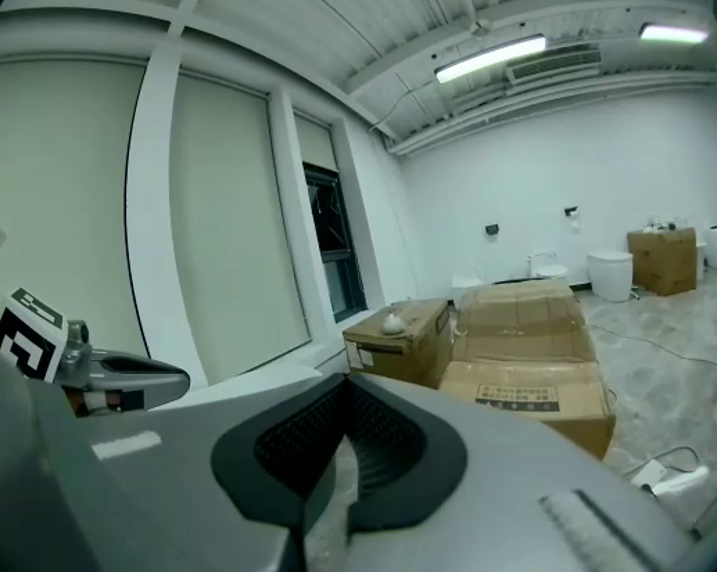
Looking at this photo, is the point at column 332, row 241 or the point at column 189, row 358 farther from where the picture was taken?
point at column 332, row 241

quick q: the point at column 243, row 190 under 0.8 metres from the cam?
no

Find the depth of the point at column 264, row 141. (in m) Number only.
1.31

